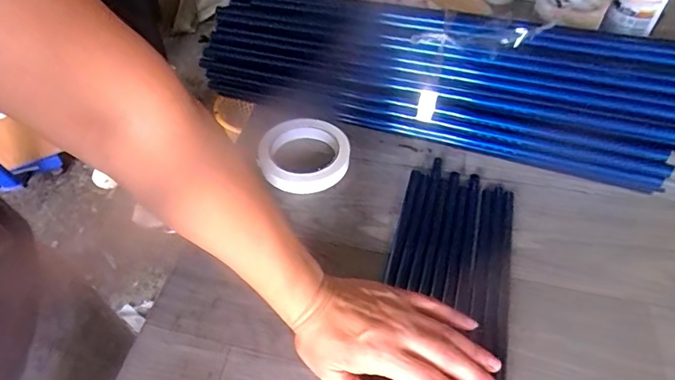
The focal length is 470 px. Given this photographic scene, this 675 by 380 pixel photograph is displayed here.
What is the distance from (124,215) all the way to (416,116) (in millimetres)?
1235

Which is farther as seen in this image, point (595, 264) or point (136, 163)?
point (595, 264)

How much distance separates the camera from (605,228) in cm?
47.9

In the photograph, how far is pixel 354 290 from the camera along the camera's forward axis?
0.39 meters

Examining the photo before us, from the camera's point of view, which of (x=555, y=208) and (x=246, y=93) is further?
(x=246, y=93)

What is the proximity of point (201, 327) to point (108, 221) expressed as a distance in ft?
4.05

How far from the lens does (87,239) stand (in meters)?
1.42

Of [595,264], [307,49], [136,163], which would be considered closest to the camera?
[136,163]

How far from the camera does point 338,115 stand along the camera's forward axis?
0.55m

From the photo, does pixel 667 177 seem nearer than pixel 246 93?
Yes

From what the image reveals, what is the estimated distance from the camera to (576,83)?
476 millimetres

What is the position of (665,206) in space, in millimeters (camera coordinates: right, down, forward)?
(322, 17, 496)

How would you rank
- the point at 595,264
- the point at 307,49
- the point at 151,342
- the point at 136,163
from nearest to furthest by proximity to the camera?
the point at 136,163, the point at 151,342, the point at 595,264, the point at 307,49

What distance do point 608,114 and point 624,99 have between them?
0.061 feet

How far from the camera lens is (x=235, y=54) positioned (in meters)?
0.54

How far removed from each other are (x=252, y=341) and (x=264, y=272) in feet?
0.28

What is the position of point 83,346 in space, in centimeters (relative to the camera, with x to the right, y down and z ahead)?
(-28.7, 17.7, 49.8)

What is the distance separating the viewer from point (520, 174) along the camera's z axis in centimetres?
51.8

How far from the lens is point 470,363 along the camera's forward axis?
1.171 ft

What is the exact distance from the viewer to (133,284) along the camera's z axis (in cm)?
129.0

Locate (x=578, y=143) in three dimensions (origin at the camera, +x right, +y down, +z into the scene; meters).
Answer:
(0.233, -0.045, 0.482)

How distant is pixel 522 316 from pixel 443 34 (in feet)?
0.94

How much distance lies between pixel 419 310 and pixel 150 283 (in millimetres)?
1113
